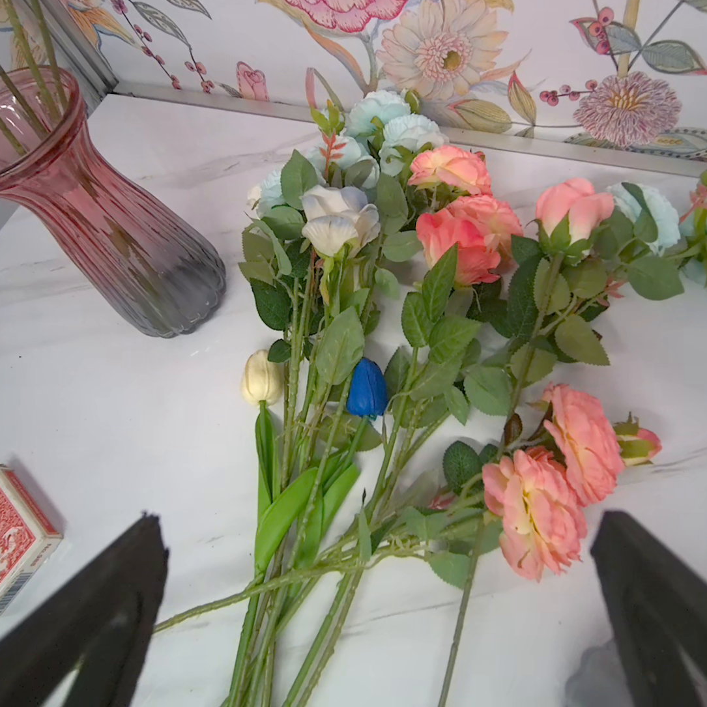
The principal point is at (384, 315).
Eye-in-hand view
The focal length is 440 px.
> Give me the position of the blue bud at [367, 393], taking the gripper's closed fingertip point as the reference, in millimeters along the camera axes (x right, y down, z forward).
(-8, 18, 250)
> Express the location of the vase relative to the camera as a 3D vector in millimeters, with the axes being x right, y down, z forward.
(-195, -31, 369)
